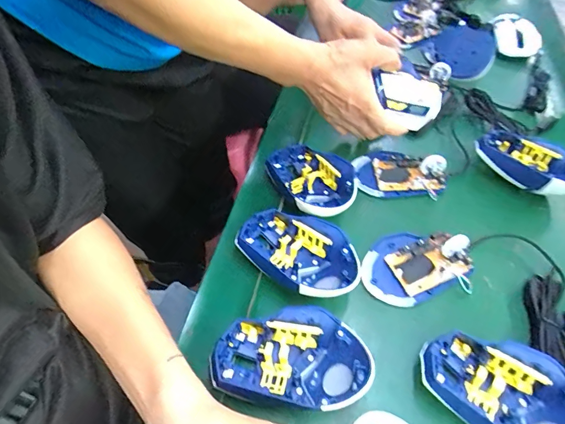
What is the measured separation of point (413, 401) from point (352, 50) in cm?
32.6

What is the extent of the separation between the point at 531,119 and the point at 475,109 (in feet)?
0.274

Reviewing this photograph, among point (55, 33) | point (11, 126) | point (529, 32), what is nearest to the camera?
point (11, 126)

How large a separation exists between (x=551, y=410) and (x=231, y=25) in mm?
405

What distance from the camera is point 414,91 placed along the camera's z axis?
40.5 centimetres

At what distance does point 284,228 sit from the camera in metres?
0.378

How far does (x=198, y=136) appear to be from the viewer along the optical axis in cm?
72.1

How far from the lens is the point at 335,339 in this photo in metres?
0.298

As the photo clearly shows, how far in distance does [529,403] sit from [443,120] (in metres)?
0.349

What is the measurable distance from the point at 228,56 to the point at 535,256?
35.5 cm

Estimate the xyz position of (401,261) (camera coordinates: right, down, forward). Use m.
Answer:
(0.118, 0.048, 0.363)

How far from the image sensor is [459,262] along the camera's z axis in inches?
14.11

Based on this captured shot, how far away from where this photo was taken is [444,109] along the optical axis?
0.505 m

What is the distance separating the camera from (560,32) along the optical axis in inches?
25.76

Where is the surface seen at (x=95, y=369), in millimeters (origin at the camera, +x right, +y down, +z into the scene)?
(-155, 131, 312)

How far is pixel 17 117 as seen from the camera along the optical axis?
0.810 ft

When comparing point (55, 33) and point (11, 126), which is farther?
point (55, 33)

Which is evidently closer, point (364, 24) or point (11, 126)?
point (11, 126)

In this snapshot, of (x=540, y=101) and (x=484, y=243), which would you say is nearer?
(x=484, y=243)

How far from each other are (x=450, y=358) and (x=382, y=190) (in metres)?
0.190

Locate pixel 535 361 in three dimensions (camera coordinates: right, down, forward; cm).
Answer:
(19.6, 11.5, 28.1)

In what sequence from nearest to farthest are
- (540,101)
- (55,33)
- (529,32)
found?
1. (55,33)
2. (540,101)
3. (529,32)

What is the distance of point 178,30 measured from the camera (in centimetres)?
31.1
